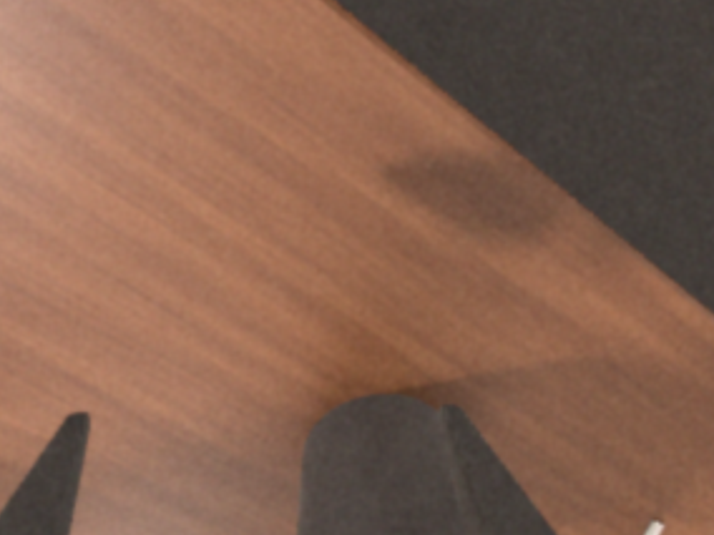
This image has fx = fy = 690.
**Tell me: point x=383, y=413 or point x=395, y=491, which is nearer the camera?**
Point x=395, y=491, I think.

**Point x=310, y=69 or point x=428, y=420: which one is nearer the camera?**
The nearer one is point x=310, y=69.

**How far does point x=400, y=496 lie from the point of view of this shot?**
It's about 0.208 metres away.

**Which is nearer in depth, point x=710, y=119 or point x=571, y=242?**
It's point x=571, y=242.

